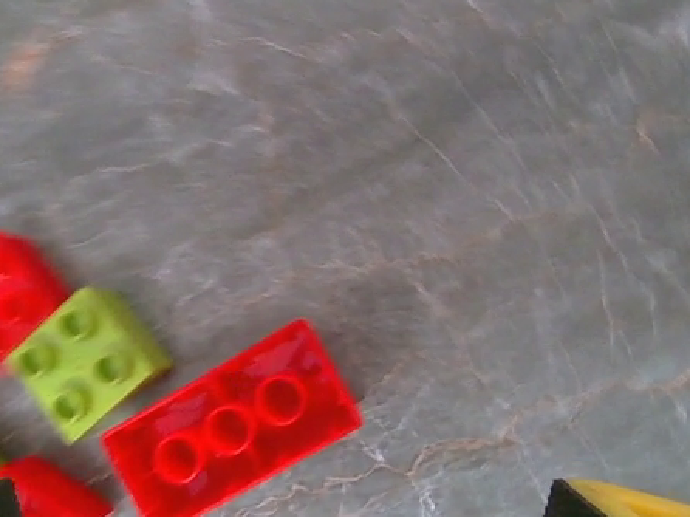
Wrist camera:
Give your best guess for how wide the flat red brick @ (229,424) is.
To grasp the flat red brick @ (229,424), the gripper must open about 3.2 cm.
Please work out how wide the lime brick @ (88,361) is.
A grasp on the lime brick @ (88,361) requires a jaw opening of about 3.7 cm.
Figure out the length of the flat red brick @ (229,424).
The estimate for the length of the flat red brick @ (229,424) is 6.5 cm.
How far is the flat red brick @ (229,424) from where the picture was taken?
The distance from the camera to the flat red brick @ (229,424) is 16.2 cm.
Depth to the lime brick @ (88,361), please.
In this image, the depth of the lime brick @ (88,361) is roughly 16.9 cm.
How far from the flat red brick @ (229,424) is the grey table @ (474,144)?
As the crow flies, the grey table @ (474,144) to the flat red brick @ (229,424) is 10.6 cm.
